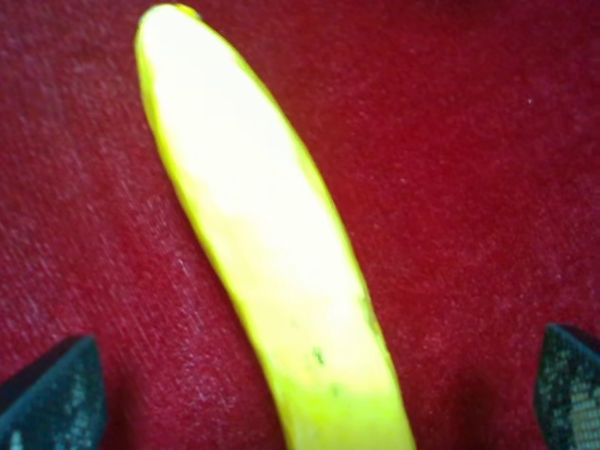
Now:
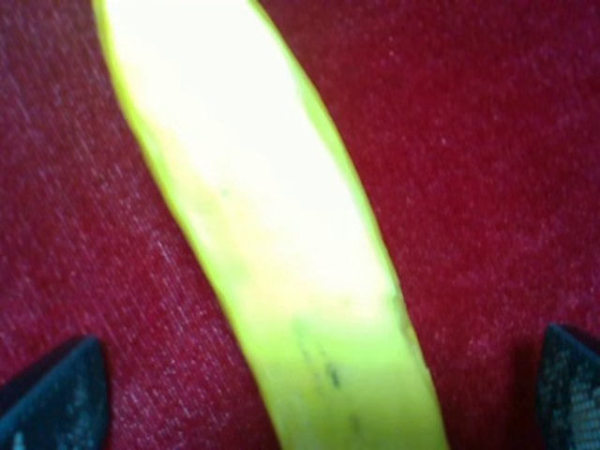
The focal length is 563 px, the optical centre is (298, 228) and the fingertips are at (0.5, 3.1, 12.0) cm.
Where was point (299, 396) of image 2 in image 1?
[293, 373]
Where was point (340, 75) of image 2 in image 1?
[322, 130]
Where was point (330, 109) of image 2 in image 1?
[314, 156]
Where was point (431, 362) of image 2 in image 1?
[394, 353]
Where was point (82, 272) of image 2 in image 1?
[120, 284]
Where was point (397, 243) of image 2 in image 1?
[367, 259]
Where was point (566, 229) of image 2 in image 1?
[499, 248]
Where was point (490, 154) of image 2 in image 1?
[439, 190]
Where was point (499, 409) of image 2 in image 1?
[450, 392]
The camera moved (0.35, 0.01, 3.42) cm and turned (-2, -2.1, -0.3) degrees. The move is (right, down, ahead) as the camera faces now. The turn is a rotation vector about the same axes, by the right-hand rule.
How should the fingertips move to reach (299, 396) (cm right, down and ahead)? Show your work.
Match in image 1: (293, 373)
Lens distortion: small
Without the rotation = (293, 373) rotated by (2, 2.1, 0.3) degrees = (313, 352)
Disparity in y = 352 - 396 = -44 px
Pixels from centre = 352 - 228 = 124 px
Depth = (focal length * move down - pixels from centre * move ahead) / disparity = (563 * 0.01 - 124 * 3.42) / (-44) = (5.63 - 424.08) / (-44) = -418.45 / (-44) = 9.5 cm
Right of the camera = (x - centre x) * depth / focal length = (299 - 298) * 9.5 / 563 = 0.0 cm
Down from the camera = (y - centre y) * depth / focal length = (396 - 228) * 9.5 / 563 = 2.8 cm
Offset = (right, down, depth) - fingertips = (0.0, 2.8, 9.5) - (0.5, 3.1, 12.0) = (-0.5, -0.3, -2.5) cm
Between the fingers? maybe
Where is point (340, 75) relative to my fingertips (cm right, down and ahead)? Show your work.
Match in image 1: (322, 130)
Lens distortion: small
Without the rotation = (322, 130) rotated by (2, 2.1, 0.3) degrees = (344, 110)
Disparity in y = 110 - 75 = 35 px
Pixels from centre = 110 - 228 = -118 px
Depth = (focal length * move down - pixels from centre * move ahead) / disparity = (563 * 0.01 - (-118) * 3.42) / 35 = (5.63 - (-403.56)) / 35 = 409.19 / 35 = 11.7 cm
Right of the camera = (x - centre x) * depth / focal length = (340 - 298) * 11.7 / 563 = 0.9 cm
Down from the camera = (y - centre y) * depth / focal length = (75 - 228) * 11.7 / 563 = -3.2 cm
Offset = (right, down, depth) - fingertips = (0.9, -3.2, 11.7) - (0.5, 3.1, 12.0) = (0.4, -6.3, -0.3) cm
Between the fingers? no
